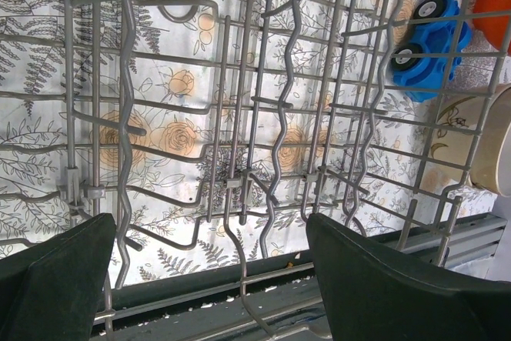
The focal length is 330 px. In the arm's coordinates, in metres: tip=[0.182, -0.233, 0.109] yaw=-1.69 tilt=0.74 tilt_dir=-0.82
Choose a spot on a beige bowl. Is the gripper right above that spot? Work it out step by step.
Beige bowl: pixel (509, 149)
Going straight down, the gripper lands at: (141, 161)
Gap right in the image ≈ 0.331 m
Gap up in the image ≈ -0.012 m, after correcting for the viewing angle (in raw pixels, the point is above the landing spot)
Image right, in the arm's axes = (cos(yaw), sin(yaw)) = (cos(-1.69), sin(-1.69)) = (-0.119, -0.993)
Image up, in the arm's axes = (-sin(yaw), cos(yaw)) = (0.993, -0.119)
Move = gap right * image right + gap up * image up = 0.331 * (-0.119, -0.993) + (-0.012) * (0.993, -0.119) = (-0.051, -0.327) m
Goal = tip + move = (0.182, -0.233) + (-0.051, -0.327) = (0.131, -0.560) m
Length of the move = sqrt((-0.051)^2 + (-0.327)^2) = 0.331 m
Lined up (within 0.02 m)? 0.331 >= 0.02, so no
